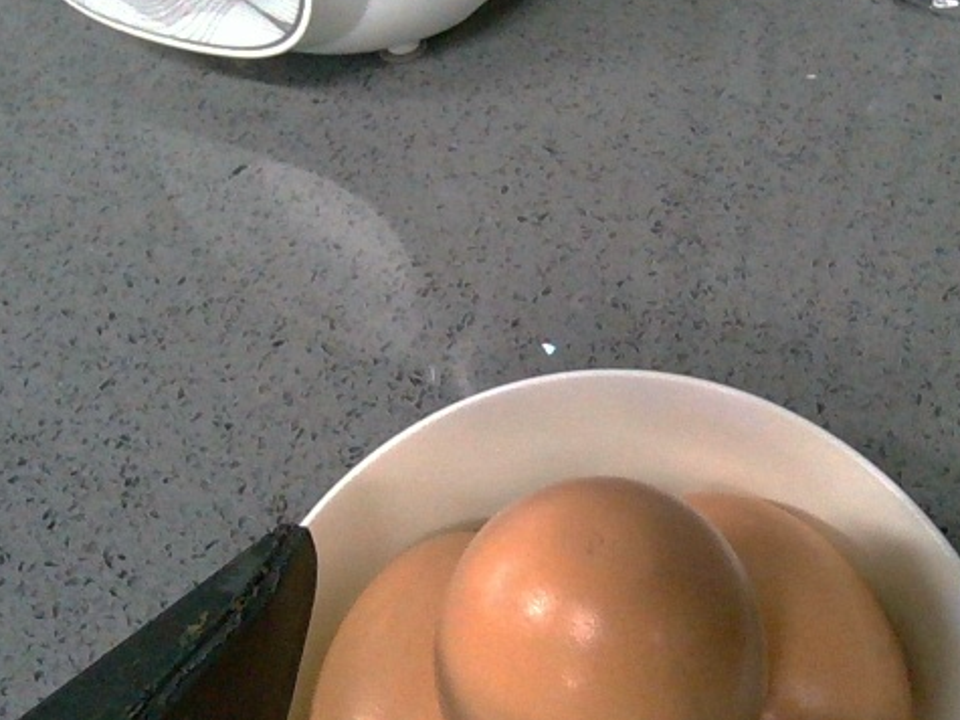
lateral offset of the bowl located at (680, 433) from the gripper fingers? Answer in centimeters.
Approximately 1.3 centimeters to the right.
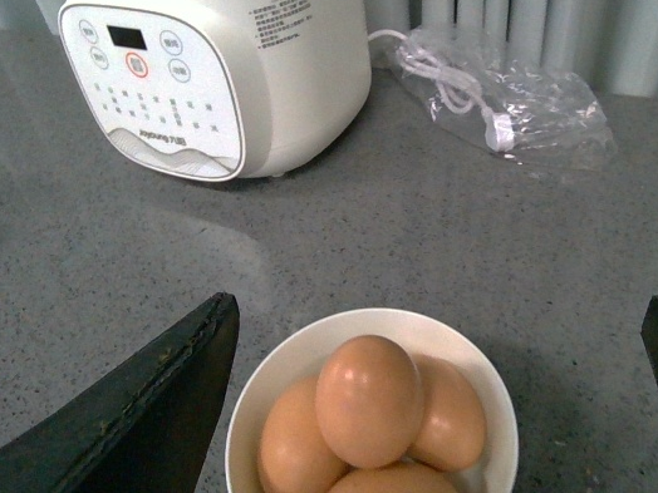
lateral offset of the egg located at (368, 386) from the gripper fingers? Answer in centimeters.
Approximately 1.7 centimeters to the left.
